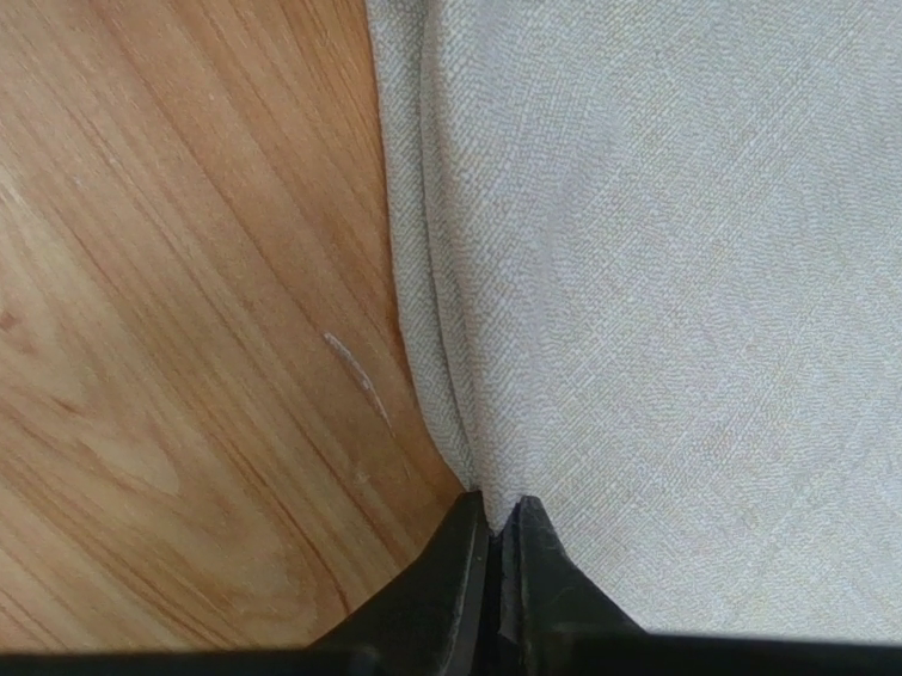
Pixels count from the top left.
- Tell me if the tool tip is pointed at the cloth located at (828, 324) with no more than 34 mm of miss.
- nope
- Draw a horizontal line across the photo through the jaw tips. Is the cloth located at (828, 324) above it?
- yep
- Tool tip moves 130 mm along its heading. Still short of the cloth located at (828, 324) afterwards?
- nope
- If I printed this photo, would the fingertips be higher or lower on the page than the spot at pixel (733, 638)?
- higher
